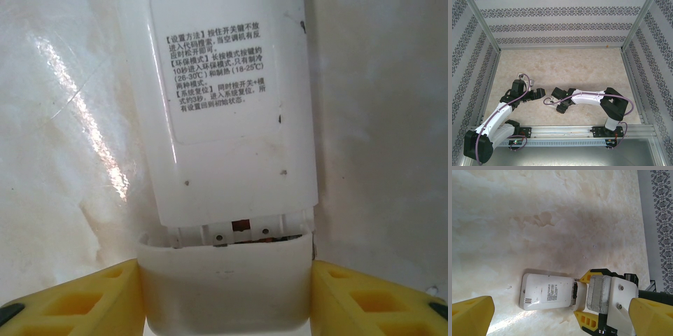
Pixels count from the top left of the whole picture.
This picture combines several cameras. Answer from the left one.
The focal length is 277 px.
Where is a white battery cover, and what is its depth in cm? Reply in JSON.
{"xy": [224, 287], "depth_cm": 8.4}
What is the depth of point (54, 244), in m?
0.107
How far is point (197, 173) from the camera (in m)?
0.084
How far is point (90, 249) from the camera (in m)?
0.108
